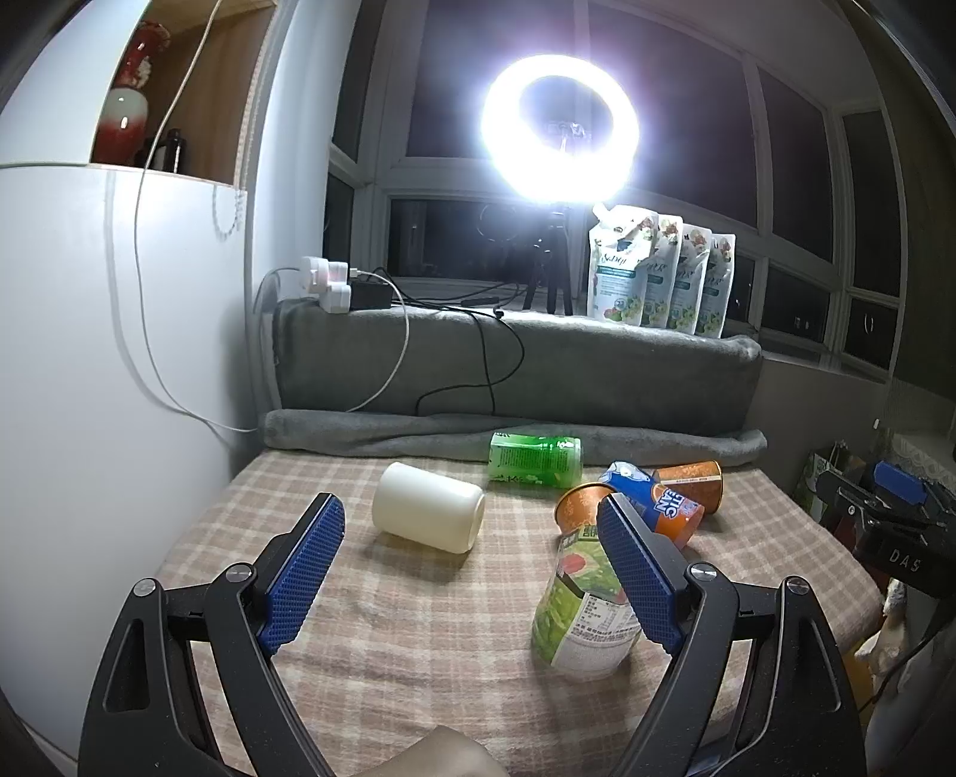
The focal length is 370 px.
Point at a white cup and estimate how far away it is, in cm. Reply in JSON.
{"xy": [419, 505], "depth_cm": 31.6}
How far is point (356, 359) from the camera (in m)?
0.50
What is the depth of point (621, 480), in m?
0.37
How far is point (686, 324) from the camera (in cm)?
60.1
